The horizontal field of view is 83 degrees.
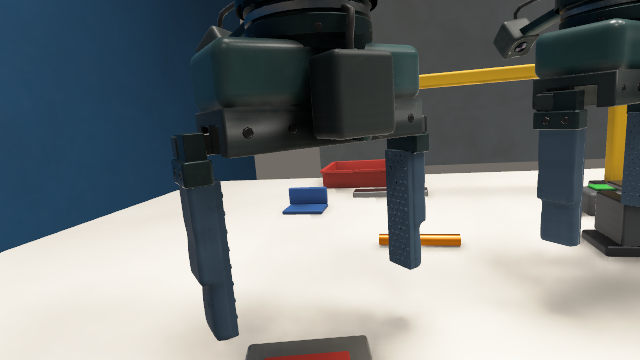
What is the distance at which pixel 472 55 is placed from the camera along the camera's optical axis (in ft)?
17.064

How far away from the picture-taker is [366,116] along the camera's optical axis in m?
0.152

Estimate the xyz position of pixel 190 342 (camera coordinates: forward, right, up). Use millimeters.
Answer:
(237, -84, -106)

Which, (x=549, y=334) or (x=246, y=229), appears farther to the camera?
(x=246, y=229)

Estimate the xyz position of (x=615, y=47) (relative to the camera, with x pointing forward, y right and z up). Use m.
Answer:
(0.200, 0.162, 0.072)

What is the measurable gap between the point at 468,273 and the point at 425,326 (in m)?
0.091

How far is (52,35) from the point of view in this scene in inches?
49.59

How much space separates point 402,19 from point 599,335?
226.63 inches

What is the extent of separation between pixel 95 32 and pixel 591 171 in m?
1.677

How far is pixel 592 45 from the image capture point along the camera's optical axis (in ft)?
0.681

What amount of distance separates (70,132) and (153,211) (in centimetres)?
95.7

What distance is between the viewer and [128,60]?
5.249 ft

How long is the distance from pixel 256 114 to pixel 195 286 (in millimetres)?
223

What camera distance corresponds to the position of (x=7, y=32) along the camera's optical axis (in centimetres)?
111.8

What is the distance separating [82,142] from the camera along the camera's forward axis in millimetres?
1362

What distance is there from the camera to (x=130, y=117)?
5.252 feet

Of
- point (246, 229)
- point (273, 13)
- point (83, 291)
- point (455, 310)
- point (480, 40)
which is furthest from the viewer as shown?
point (480, 40)

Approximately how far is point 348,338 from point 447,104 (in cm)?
564.7

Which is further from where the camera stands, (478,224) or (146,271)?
(478,224)

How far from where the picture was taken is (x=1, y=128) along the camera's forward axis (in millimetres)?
1093

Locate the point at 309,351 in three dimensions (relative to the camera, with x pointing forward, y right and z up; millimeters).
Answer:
(200, -6, -94)

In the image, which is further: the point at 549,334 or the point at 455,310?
the point at 455,310

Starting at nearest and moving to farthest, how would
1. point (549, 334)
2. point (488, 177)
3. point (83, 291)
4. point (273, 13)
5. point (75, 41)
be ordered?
point (273, 13)
point (549, 334)
point (83, 291)
point (488, 177)
point (75, 41)
